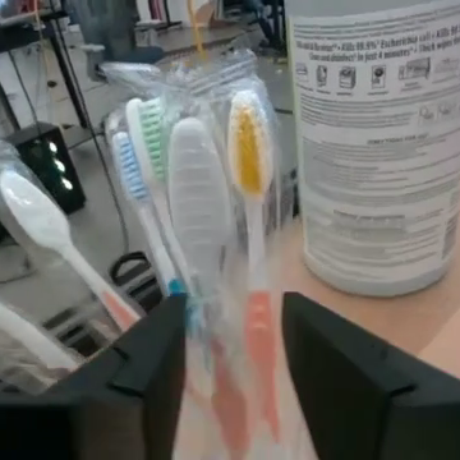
To aim at the toothbrush at 38,215, where should the TCP go, across and up or down?
Answer: Left 6.4 cm, then up 1.3 cm
What's the approach distance from the fingertips to the toothbrush at 38,215?
Answer: Approximately 3.9 cm
